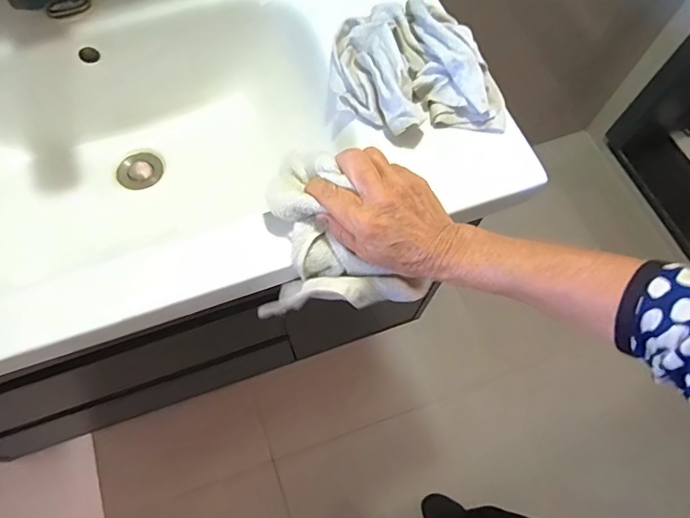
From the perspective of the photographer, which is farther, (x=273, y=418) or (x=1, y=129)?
(x=273, y=418)

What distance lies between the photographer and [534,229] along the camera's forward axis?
1.495 metres

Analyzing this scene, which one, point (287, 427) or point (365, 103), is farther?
point (287, 427)

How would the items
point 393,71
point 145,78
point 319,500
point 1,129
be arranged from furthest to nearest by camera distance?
point 319,500 > point 145,78 > point 1,129 > point 393,71

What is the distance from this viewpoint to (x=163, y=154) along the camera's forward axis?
622 mm

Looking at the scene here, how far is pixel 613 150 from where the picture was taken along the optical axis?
1358 mm

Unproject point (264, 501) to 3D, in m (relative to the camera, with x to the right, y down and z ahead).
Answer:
(-0.188, 0.561, 1.036)

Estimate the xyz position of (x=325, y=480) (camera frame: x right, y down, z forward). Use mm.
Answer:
(-48, 515, 1049)

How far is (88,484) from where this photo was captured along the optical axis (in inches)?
38.58

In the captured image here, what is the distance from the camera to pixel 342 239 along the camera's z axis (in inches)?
15.31

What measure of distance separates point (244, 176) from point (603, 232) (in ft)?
3.807

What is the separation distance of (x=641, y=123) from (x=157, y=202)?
4.228 feet

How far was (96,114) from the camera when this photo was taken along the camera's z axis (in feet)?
1.851

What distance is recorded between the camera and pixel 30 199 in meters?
0.524

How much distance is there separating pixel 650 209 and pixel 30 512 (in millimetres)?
1627

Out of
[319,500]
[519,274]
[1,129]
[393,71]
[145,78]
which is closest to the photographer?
[519,274]

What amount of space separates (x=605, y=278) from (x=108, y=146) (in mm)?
572

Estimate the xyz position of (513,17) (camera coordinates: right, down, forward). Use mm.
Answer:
(451, -653, 1290)

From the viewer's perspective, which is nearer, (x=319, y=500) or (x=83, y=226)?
(x=83, y=226)

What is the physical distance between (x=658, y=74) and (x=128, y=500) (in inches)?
64.89

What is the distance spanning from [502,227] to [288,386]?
2.863 ft

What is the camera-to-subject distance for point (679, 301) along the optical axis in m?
0.292

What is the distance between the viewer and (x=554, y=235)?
1.470 metres
